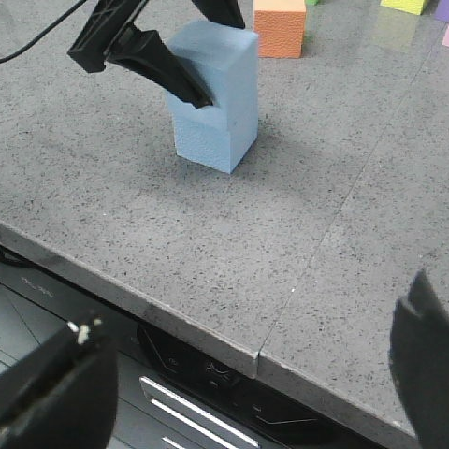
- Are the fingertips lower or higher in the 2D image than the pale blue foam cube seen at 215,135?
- Lower.
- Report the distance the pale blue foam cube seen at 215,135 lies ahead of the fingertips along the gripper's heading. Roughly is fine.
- 31 cm.
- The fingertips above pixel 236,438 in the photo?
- Yes.
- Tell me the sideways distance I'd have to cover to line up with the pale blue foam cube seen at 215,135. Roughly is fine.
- Left: 3 cm.
